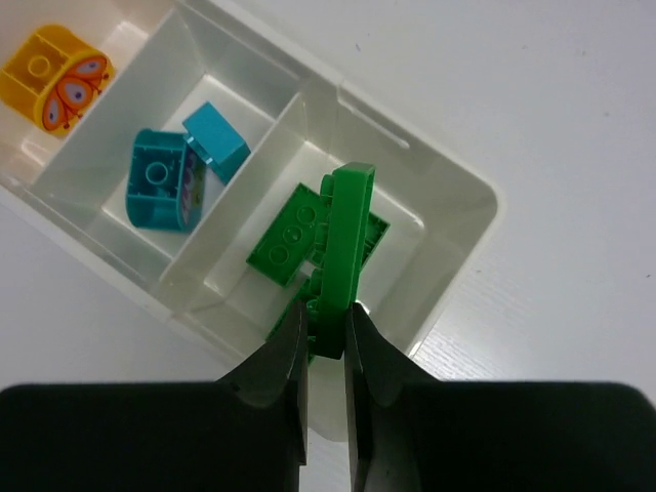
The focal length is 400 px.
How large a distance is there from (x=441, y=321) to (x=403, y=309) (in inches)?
2.50

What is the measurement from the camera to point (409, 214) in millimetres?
278

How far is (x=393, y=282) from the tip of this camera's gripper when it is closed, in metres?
0.13

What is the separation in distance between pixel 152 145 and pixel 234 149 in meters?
0.06

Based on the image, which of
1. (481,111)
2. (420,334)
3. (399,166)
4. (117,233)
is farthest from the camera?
(481,111)

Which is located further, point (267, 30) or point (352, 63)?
point (352, 63)

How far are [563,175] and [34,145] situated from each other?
0.37 m

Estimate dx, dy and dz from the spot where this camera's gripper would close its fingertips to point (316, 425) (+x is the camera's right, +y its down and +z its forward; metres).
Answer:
(-0.006, 0.056, 0.029)

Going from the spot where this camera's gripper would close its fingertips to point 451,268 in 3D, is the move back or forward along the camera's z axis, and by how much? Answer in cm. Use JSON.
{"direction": "forward", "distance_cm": 4.6}

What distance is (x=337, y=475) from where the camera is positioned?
261mm

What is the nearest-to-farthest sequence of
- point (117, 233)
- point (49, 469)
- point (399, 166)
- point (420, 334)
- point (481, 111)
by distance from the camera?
1. point (49, 469)
2. point (420, 334)
3. point (399, 166)
4. point (117, 233)
5. point (481, 111)

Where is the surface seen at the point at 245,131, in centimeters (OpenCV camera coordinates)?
(-6.3, -8.3, 28.1)

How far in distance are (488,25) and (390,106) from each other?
0.10 m

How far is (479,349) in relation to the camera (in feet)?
0.89

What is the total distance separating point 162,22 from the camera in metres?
0.22

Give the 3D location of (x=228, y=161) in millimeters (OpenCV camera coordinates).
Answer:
(-58, -48, 217)

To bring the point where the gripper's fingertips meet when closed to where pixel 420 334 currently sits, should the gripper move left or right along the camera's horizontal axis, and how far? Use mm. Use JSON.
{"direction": "right", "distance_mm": 41}

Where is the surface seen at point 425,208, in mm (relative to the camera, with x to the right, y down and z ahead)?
(57, -27, 256)

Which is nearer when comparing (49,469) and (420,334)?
(49,469)

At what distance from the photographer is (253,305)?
0.881 feet

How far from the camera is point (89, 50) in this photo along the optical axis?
9.76 inches

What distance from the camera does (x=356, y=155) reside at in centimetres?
25.4

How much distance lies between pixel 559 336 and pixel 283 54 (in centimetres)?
24.8

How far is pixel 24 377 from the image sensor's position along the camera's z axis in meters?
0.26

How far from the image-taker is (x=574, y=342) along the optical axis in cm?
27.3

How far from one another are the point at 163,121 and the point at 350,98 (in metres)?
0.15

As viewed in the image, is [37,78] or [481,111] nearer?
[37,78]
